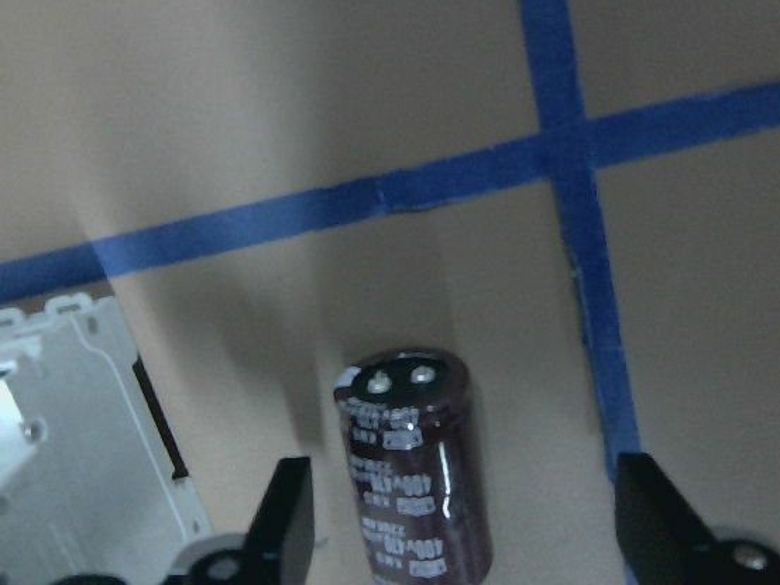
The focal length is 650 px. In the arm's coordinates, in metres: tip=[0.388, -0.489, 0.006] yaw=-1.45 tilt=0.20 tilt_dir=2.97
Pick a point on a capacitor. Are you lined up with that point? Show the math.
Capacitor: at (415, 465)
Spot straight below the gripper: (460, 483)
Error right in the image ≈ -0.010 m
Error up in the image ≈ 0.021 m
Image right, in the arm's axes = (cos(yaw), sin(yaw)) = (cos(-1.45), sin(-1.45)) = (0.121, -0.993)
Image up, in the arm's axes = (-sin(yaw), cos(yaw)) = (0.993, 0.121)
Move = error right * image right + error up * image up = -0.010 * (0.121, -0.993) + 0.021 * (0.993, 0.121) = (0.020, 0.012) m
Goal = tip + move = (0.388, -0.489) + (0.020, 0.012) = (0.408, -0.477) m
Distance to move = sqrt(0.020^2 + 0.012^2) = 0.023 m
Lined up (within 0.02 m)? 0.023 >= 0.02, so no
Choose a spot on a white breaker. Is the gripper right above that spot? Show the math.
White breaker: at (38, 458)
Spot straight below the gripper: (460, 483)
Error right in the image ≈ -0.079 m
Error up in the image ≈ 0.031 m
Image right, in the arm's axes = (cos(yaw), sin(yaw)) = (cos(-1.45), sin(-1.45)) = (0.121, -0.993)
Image up, in the arm's axes = (-sin(yaw), cos(yaw)) = (0.993, 0.121)
Move = error right * image right + error up * image up = -0.079 * (0.121, -0.993) + 0.031 * (0.993, 0.121) = (0.021, 0.082) m
Goal = tip + move = (0.388, -0.489) + (0.021, 0.082) = (0.409, -0.407) m
Distance to move = sqrt(0.021^2 + 0.082^2) = 0.085 m
Lined up (within 0.02 m)? 0.085 >= 0.02, so no
